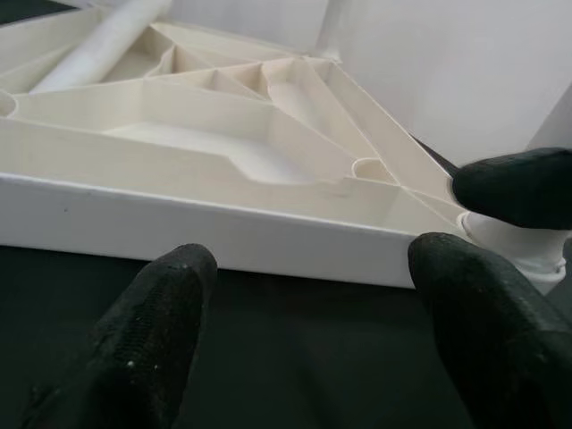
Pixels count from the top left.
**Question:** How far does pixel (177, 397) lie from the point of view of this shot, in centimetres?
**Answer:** approx. 6.7 cm

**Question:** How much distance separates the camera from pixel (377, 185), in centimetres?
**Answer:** approx. 18.3 cm

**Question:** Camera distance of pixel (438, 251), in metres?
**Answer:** approx. 0.087 m

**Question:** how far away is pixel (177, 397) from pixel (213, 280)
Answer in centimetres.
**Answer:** approx. 3.4 cm

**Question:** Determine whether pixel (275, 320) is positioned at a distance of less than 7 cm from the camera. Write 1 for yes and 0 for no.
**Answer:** 0

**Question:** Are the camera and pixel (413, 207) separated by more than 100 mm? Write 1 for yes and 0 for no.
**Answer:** 1

